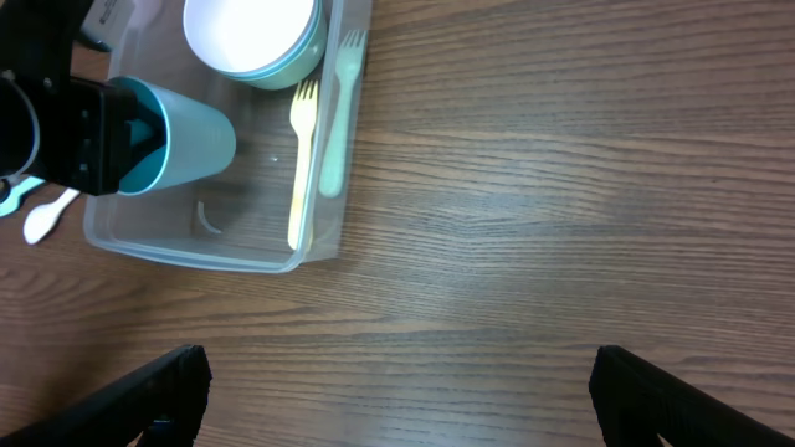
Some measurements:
fingertip plane to the container at pixel (208, 224) ... 28.5 cm
end effector lateral offset to the teal cup at pixel (194, 155) ... Left 14.6 cm
the container at pixel (208, 224) lateral displacement ... Left 18.4 cm
